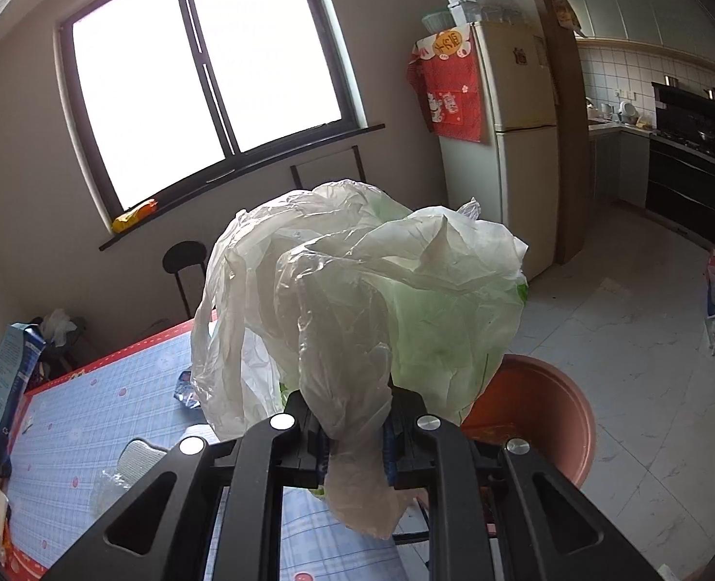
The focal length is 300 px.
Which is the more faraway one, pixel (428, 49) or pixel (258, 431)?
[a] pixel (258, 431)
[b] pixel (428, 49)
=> b
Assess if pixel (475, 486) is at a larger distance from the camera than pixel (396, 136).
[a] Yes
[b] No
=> b
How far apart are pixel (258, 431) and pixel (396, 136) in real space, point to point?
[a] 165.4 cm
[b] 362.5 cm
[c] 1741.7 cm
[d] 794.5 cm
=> a
